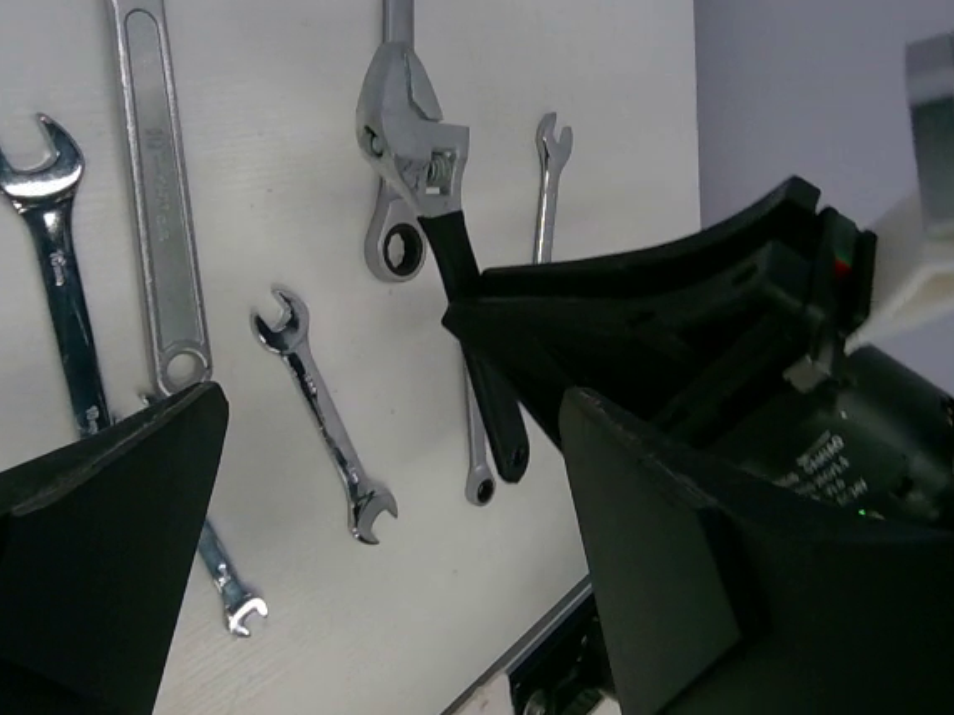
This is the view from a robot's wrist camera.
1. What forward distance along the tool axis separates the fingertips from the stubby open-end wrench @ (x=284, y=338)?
11.4 cm
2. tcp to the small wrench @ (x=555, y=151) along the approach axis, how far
29.1 cm
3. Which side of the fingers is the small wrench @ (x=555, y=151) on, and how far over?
9.7 cm right
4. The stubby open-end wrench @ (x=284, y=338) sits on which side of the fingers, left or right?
left
